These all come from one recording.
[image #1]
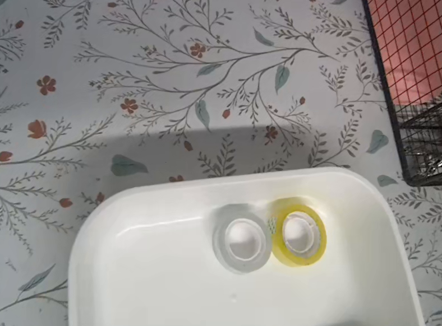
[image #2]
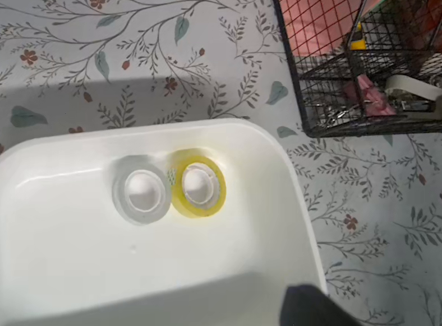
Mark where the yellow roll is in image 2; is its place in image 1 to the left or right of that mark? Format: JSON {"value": "right"}
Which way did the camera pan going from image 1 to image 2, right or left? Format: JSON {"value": "right"}
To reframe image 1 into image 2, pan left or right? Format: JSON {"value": "right"}
